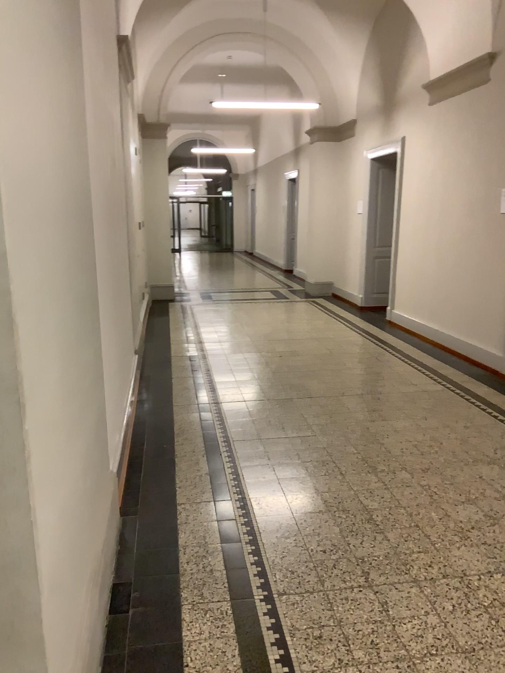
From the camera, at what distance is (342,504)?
300 cm

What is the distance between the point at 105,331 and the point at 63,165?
1235mm

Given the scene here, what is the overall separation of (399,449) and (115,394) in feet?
6.21

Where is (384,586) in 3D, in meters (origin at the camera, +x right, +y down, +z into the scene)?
(0.56, 1.09, 2.35)

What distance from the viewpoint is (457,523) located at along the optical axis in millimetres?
2818

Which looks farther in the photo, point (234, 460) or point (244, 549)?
point (234, 460)

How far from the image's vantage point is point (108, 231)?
311 cm

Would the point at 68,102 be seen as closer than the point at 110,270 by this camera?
Yes

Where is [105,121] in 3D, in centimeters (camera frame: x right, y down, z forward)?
(-78, -111, 296)

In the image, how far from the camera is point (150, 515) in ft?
9.48

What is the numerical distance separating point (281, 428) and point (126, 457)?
1.14m

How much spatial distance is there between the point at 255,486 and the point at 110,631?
4.16 feet

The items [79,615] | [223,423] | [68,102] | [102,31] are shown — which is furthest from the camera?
[223,423]

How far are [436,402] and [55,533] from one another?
3.75 m

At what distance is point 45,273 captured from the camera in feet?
4.71

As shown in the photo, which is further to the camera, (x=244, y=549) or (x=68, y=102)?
(x=244, y=549)

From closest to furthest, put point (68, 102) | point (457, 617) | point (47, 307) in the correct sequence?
point (47, 307)
point (68, 102)
point (457, 617)

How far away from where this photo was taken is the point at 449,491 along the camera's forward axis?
3129mm

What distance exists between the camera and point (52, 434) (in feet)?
4.85

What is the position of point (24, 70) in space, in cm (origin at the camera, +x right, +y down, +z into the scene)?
(-52, -59, 127)

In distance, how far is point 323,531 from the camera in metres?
2.75

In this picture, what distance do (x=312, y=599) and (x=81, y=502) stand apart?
1.04 m

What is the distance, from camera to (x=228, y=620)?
2156mm
